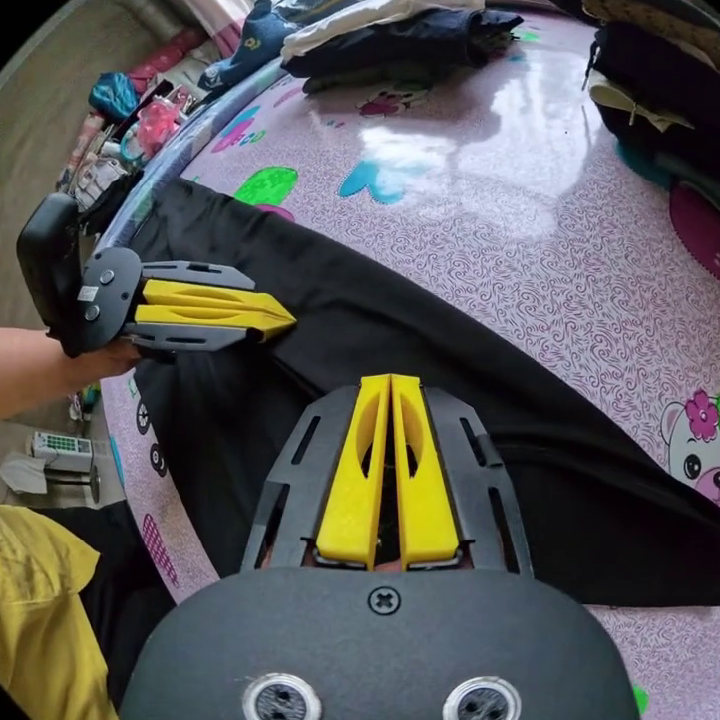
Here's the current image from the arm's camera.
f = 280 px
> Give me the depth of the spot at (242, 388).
9.8 inches
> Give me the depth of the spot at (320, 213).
11.3 inches
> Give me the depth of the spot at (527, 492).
5.2 inches
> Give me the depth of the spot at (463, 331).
7.0 inches
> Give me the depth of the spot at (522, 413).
5.9 inches
